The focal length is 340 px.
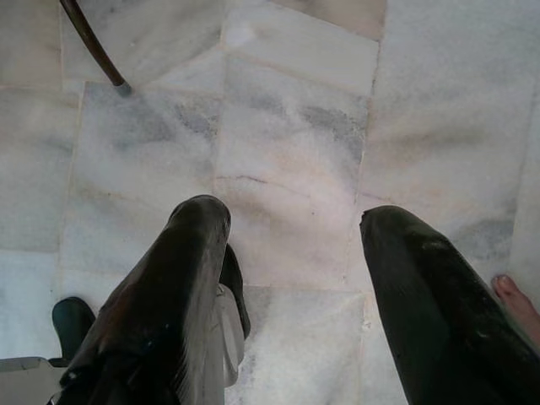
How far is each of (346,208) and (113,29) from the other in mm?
583

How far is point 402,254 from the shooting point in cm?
7.4

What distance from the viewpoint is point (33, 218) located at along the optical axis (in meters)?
0.644

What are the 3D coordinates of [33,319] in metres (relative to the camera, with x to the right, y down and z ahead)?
(-0.453, 0.236, 0.642)

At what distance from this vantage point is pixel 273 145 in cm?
66.7

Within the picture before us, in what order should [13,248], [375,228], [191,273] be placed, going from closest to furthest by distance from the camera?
[191,273] < [375,228] < [13,248]

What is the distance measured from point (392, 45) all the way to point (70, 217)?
0.724 metres

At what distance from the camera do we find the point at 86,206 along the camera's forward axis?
648mm

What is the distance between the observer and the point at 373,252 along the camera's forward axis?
9.1 cm

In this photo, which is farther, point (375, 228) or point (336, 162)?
point (336, 162)

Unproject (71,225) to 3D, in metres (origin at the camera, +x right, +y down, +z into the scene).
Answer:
(-0.381, 0.056, 0.645)

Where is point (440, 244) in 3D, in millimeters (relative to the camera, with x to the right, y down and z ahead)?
(36, 10, 71)

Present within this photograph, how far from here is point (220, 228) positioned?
0.092 meters

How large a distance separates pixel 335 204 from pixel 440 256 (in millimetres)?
610

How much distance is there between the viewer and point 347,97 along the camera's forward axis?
2.216 feet

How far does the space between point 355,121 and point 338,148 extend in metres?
0.063

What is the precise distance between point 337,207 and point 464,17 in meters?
0.476

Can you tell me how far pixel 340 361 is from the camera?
2.170ft

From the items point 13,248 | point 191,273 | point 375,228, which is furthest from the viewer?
point 13,248

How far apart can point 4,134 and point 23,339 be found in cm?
39.6

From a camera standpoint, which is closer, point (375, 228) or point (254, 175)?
point (375, 228)

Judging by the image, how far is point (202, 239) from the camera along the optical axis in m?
0.074
